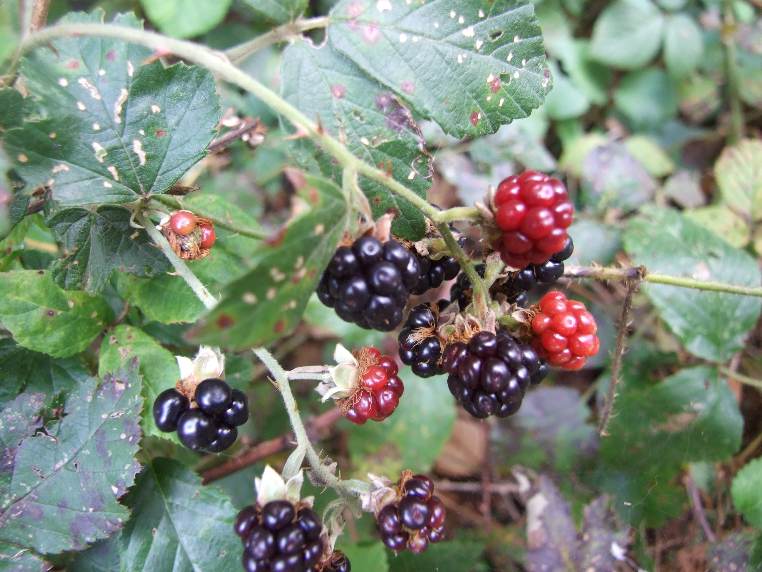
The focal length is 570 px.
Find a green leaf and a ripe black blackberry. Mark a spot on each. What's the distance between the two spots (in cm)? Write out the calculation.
Green leaf: pixel (111, 120), depth ≈ 11.1 cm
Ripe black blackberry: pixel (491, 373), depth ≈ 9.2 cm
Difference in the image plane ≈ 8.4 cm
Depth difference = 11.1 − 9.2 = 1.9 cm
Distance = √(difference in the image plane² + depth difference²) = √(8.4² + 1.9²) = 8.6 cm
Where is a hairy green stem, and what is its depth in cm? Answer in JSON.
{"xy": [301, 430], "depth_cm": 10.5}
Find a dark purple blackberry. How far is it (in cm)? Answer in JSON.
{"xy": [369, 283], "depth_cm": 8.6}
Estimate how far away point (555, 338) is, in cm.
10.4
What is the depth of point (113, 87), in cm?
11.0
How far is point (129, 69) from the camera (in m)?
0.111
